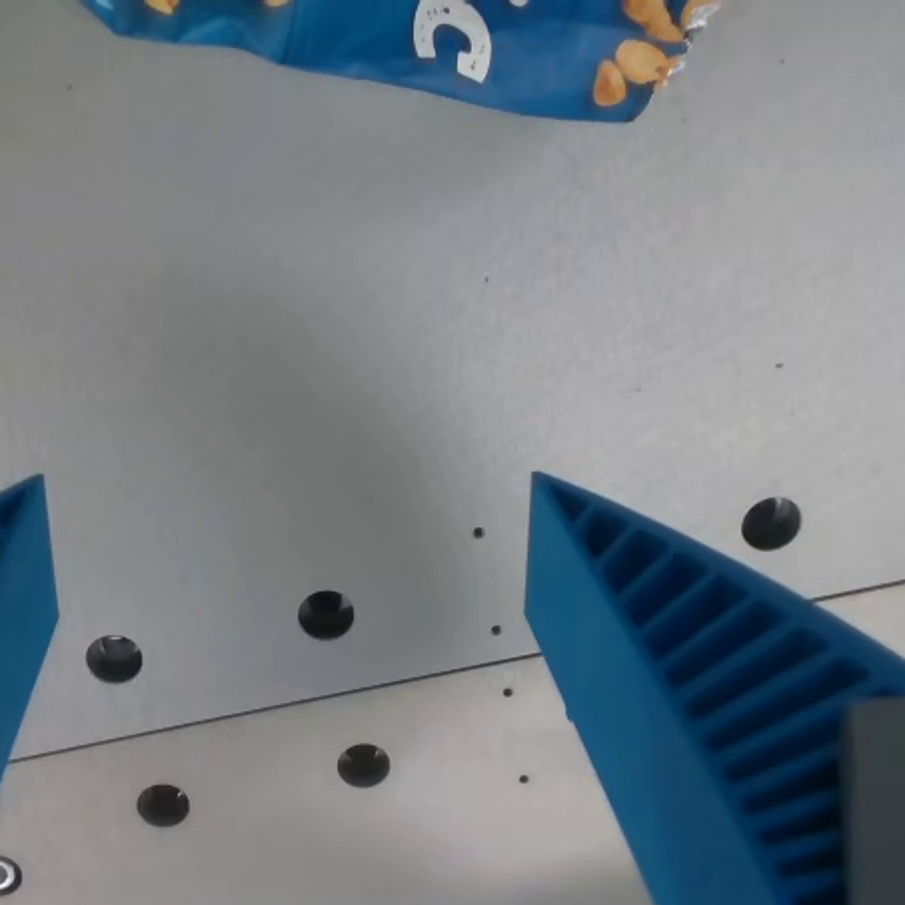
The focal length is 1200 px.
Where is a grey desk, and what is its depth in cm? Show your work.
Location: (250, 320)
Opposite edges: (289, 70), (289, 700)
Span in pixels = 700 - 70 = 630 px
Real span ~ 19.7 cm
Distance = focal length * real span / span in pixels = 1200 * 19.7 / 630 = 37.5 cm
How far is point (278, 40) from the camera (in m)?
0.30
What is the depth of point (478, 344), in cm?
34.8
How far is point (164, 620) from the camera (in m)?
0.39
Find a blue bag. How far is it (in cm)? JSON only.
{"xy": [398, 44], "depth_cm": 29.7}
